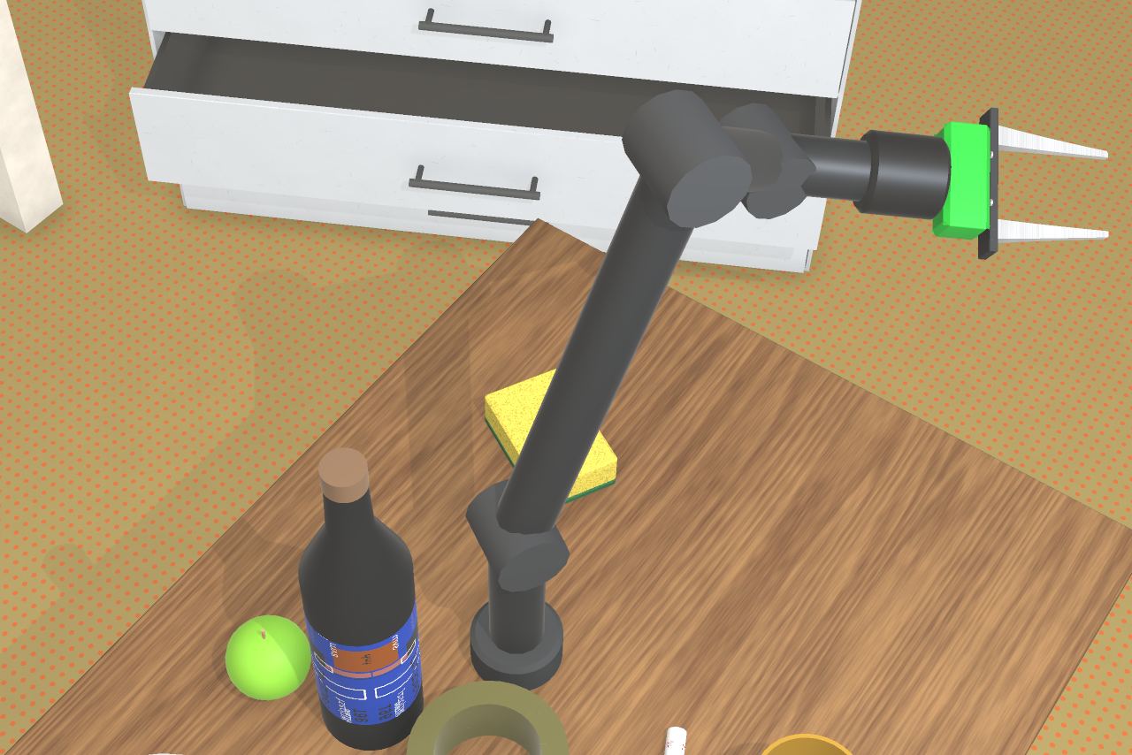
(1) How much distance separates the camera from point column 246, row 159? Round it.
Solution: 8 ft
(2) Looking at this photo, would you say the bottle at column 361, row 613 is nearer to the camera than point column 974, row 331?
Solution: yes
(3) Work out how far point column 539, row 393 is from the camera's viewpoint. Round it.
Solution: 5 ft
